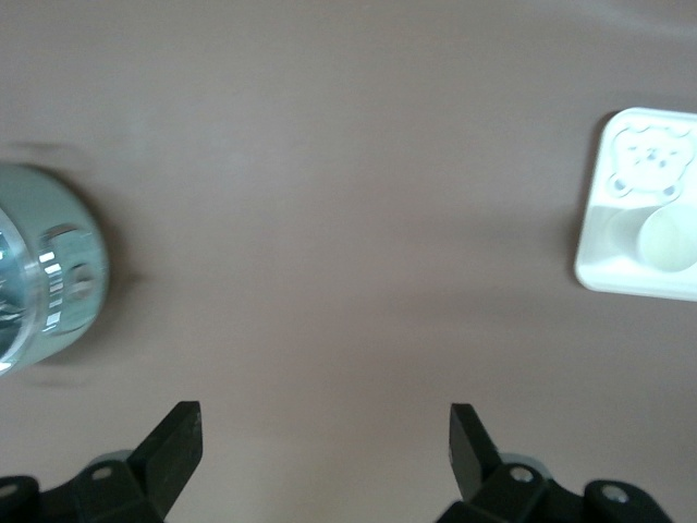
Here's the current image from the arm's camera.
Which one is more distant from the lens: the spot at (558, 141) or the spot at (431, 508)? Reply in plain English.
That's the spot at (431, 508).
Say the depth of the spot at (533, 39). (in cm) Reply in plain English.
Roughly 49.0 cm.
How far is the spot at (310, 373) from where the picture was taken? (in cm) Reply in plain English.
Roughly 57.0 cm from the viewpoint.
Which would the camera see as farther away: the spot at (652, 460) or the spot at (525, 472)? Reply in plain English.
The spot at (652, 460) is the farther one.
